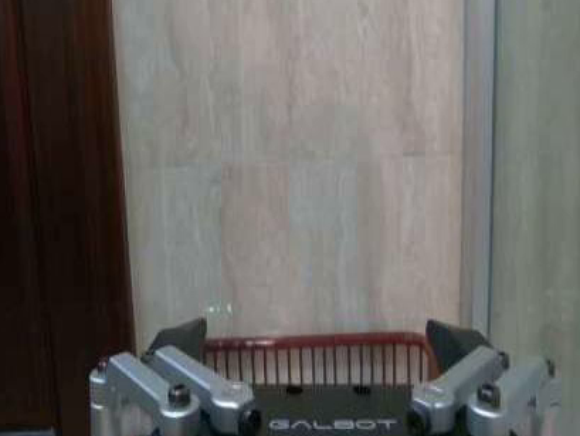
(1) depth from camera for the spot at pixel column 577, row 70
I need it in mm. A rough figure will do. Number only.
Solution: 602
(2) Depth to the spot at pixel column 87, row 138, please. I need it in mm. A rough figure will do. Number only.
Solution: 635
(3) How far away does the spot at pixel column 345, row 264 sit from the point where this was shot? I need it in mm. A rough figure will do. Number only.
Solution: 654
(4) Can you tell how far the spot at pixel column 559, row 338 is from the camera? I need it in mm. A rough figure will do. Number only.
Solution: 666
